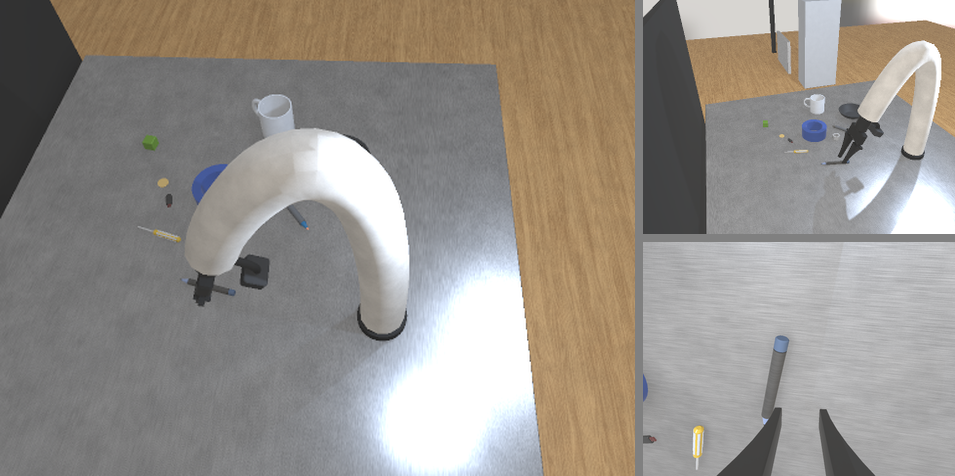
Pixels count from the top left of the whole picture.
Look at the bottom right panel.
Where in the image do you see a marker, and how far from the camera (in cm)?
(774, 376), 17.8 cm

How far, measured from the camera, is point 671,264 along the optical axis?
155 millimetres

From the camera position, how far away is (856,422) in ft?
0.678

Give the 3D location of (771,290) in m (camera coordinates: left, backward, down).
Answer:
(0.022, -0.152, -0.055)

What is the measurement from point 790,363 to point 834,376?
0.045 m

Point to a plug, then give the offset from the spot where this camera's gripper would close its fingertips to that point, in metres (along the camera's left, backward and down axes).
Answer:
(648,439), offset (0.222, -0.127, 0.072)

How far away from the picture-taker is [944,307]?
0.457ft

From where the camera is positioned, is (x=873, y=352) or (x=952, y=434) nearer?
(x=873, y=352)

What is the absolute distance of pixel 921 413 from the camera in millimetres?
187

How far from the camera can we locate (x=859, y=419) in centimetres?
20.4

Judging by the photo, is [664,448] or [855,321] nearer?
[855,321]

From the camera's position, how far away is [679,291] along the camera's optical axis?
0.165 m

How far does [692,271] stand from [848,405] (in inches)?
7.40

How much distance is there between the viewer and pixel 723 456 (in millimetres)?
278

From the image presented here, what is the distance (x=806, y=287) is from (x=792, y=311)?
0.073ft

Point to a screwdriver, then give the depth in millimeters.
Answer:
(698, 442), 250 millimeters

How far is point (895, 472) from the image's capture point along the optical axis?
0.777ft

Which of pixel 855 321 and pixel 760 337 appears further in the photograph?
pixel 760 337

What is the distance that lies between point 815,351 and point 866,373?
0.052 m

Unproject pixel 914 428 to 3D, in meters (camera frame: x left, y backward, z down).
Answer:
(-0.122, -0.198, 0.073)
